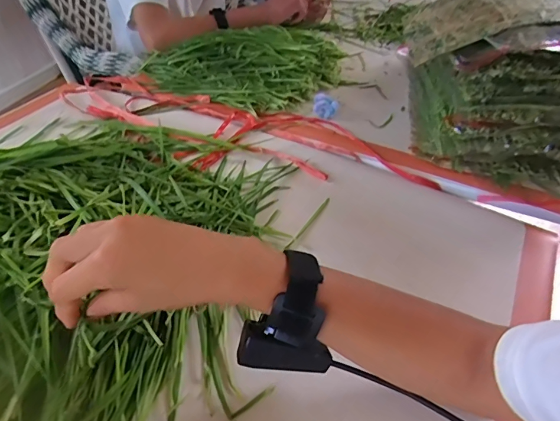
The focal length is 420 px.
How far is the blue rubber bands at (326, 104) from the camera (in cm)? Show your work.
Opposite edges: (325, 93), (325, 119)
Physical span ≈ 4.1 cm
Span in the image = 119 − 93 = 26 px
Distance from the camera = focal length × physical span ÷ span in the image = 420 × 4.1 ÷ 26 = 66.2 cm
